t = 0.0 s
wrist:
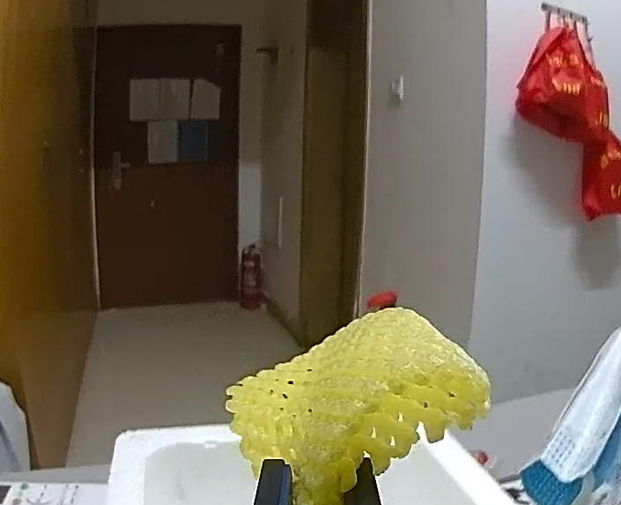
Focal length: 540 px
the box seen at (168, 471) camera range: 0.27 m
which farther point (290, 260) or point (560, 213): point (290, 260)
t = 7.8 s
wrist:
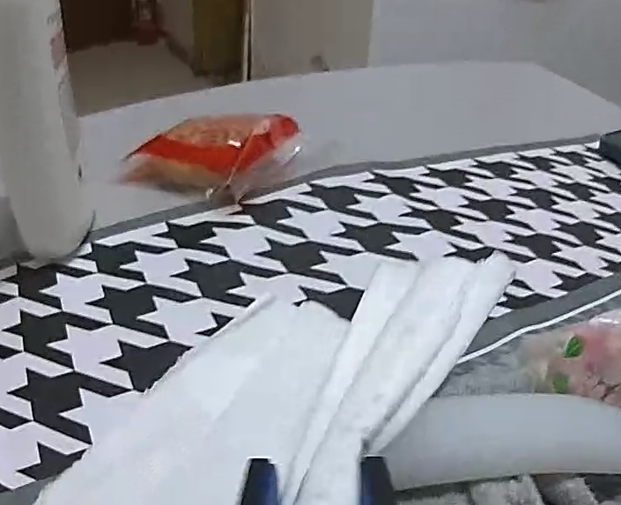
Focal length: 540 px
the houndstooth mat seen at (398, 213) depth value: 0.26 m
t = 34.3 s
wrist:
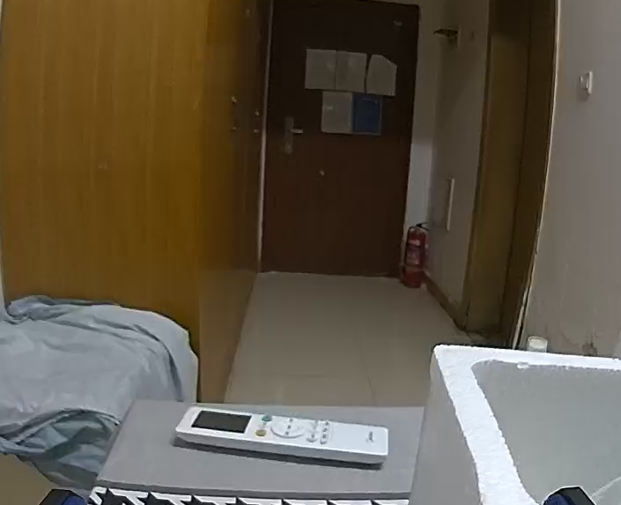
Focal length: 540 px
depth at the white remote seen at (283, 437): 0.46 m
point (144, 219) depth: 1.37 m
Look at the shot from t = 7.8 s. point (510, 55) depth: 1.44 m
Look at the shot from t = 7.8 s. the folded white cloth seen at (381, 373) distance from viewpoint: 0.13 m
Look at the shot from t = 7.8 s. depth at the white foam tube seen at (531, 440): 0.12 m
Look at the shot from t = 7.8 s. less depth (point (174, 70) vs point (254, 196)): point (254, 196)
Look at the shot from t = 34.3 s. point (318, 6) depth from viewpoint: 3.64 m
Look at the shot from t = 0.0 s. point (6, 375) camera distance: 1.26 m
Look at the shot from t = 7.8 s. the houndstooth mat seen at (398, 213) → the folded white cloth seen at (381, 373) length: 0.14 m
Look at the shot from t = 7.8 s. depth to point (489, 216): 0.26 m
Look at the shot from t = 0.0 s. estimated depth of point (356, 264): 2.41 m
